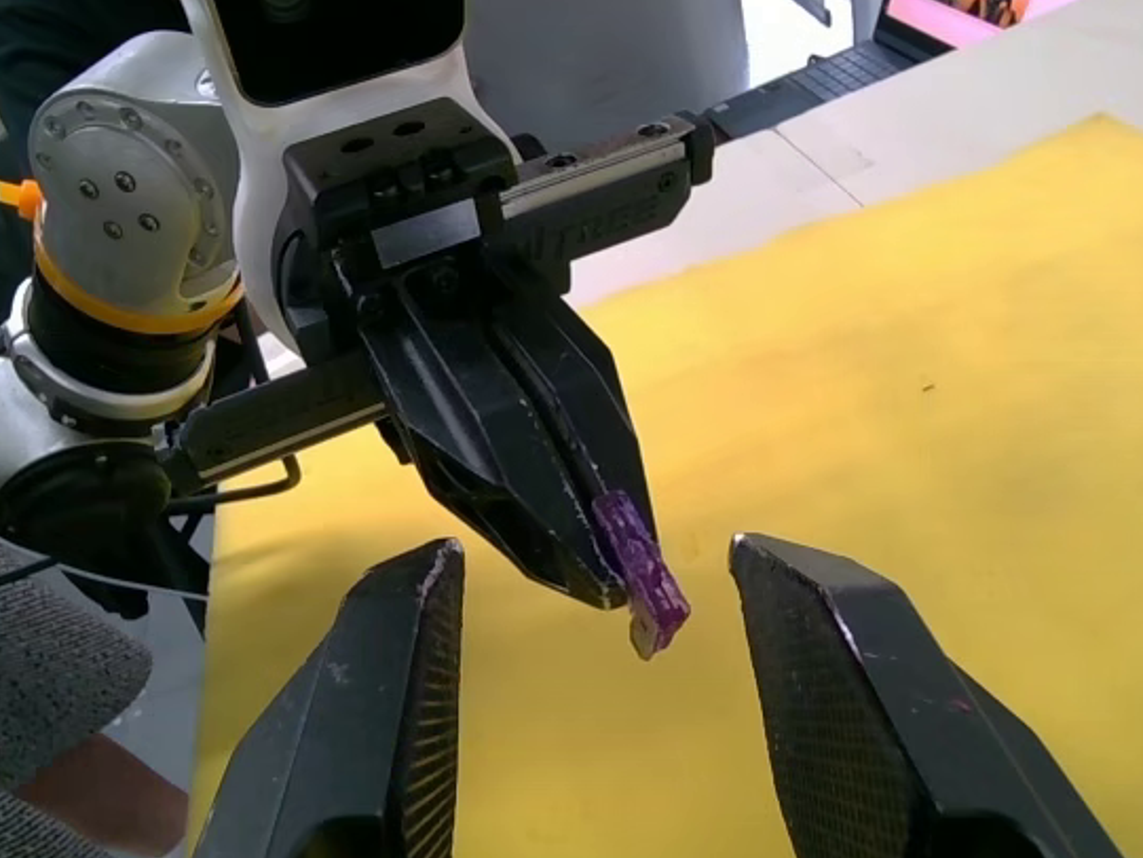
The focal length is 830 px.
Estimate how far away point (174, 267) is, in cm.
22.7
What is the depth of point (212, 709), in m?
0.358
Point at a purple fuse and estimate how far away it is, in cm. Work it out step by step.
Location: (660, 607)
Opposite edges: (621, 492), (667, 646)
Apparent size = √((667 − 621)² + (646 − 492)²) = 161 px
Physical size ≈ 1.9 cm
Depth = focal length × physical size ÷ apparent size = 830 × 1.9 ÷ 161 = 9.8 cm
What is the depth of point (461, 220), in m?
0.138
